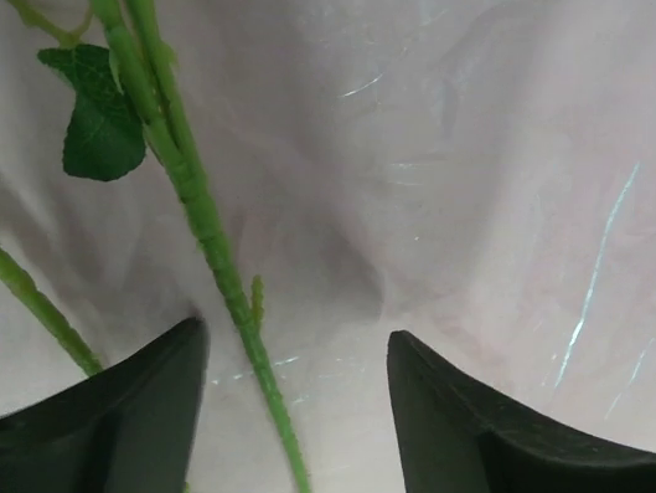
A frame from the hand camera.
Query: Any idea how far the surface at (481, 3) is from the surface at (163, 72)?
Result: Roughly 0.067m in a straight line.
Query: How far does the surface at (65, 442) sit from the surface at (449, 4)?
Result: Looks like 0.107m.
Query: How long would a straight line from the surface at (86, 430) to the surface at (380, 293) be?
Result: Straight line: 0.098m.
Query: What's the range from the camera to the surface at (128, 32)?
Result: Around 0.095m.
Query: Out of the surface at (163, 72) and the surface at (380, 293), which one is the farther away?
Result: The more distant is the surface at (380, 293).
